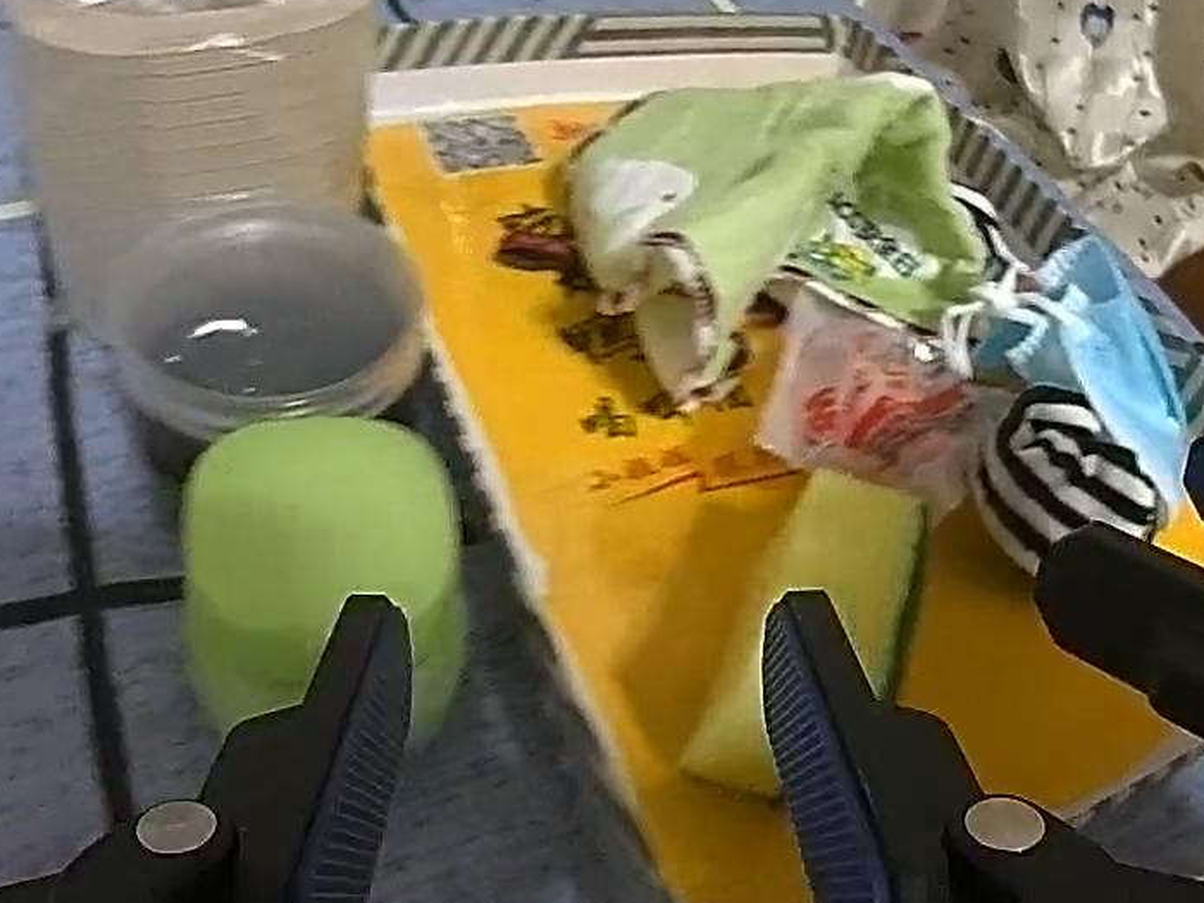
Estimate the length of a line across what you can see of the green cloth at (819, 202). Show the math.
Actual span ≈ 11.0 cm
Edge pixels: (589, 272), (945, 164)
Span in the image = √((945 - 589)² + (272 - 164)²) = 372 px
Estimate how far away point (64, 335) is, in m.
0.281
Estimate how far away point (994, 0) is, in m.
0.702
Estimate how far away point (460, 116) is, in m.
0.394
